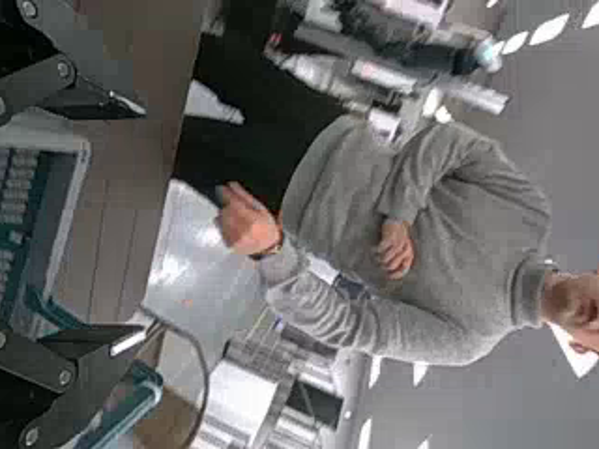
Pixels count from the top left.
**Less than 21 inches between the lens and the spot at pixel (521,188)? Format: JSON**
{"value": false}

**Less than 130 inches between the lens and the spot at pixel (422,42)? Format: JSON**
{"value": true}

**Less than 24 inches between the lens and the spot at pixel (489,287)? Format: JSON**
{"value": false}

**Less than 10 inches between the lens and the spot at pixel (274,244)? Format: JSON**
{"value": false}

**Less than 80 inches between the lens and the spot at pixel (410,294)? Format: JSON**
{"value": true}

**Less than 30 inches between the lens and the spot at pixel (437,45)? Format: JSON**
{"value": false}

